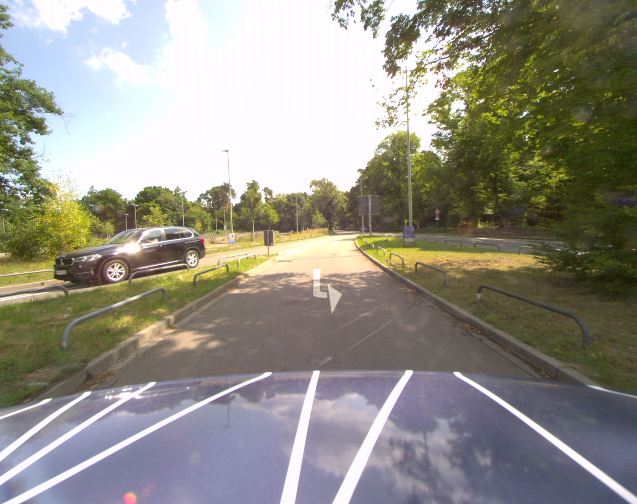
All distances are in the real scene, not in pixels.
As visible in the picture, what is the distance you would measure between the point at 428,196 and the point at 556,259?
48505mm

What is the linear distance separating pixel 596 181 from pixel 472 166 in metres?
27.0

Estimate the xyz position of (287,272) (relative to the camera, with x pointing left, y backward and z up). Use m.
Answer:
(1.12, -10.05, -0.73)

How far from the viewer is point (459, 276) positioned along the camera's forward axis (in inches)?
294

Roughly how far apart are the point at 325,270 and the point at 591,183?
727 cm

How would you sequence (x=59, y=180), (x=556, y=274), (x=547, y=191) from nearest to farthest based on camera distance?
1. (x=556, y=274)
2. (x=59, y=180)
3. (x=547, y=191)

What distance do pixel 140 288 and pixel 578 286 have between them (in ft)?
32.0

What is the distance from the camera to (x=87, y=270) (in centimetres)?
775

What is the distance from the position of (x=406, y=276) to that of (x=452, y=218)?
37542 mm

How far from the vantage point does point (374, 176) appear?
61314 millimetres

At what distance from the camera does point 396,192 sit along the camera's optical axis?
2239 inches

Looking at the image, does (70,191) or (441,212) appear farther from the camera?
(441,212)

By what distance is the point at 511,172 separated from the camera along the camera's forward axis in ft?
90.9

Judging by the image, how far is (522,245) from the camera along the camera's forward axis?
1612 centimetres

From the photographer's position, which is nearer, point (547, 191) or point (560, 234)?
point (560, 234)

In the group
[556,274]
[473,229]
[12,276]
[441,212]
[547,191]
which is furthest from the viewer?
[441,212]

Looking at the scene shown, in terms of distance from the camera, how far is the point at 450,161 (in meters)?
31.0

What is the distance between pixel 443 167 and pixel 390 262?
32092 mm

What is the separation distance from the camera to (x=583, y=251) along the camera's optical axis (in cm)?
487

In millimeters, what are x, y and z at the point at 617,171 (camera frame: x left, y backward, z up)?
(-5094, -4610, 1369)

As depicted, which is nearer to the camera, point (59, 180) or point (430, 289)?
point (430, 289)

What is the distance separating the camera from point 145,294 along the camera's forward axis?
617 centimetres

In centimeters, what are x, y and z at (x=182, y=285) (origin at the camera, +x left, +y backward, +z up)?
(348, -708, -83)
